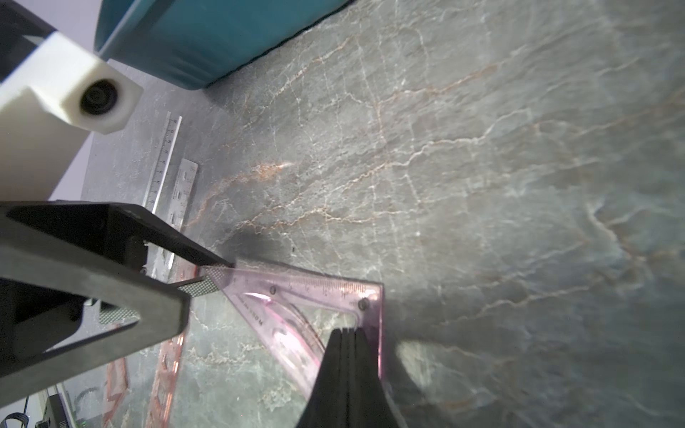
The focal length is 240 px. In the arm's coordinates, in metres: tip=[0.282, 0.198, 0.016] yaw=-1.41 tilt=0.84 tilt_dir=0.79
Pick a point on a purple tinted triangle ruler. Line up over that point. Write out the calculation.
Purple tinted triangle ruler: at (296, 293)
Where the gripper would land: (356, 339)
Gap right in the image: about -0.035 m
Gap up in the image: about 0.016 m
Image right, in the arm's axes = (cos(yaw), sin(yaw)) = (cos(-1.41), sin(-1.41)) = (0.160, -0.987)
Image up, in the arm's axes = (-sin(yaw), cos(yaw)) = (0.987, 0.160)
Move = gap right * image right + gap up * image up = -0.035 * (0.160, -0.987) + 0.016 * (0.987, 0.160) = (0.010, 0.037) m
Target = tip + move = (0.282, 0.198) + (0.010, 0.037) = (0.292, 0.235) m
Distance to move = sqrt(0.010^2 + 0.037^2) = 0.038 m
Lined up already (within 0.02 m)? 0.038 >= 0.02, so no
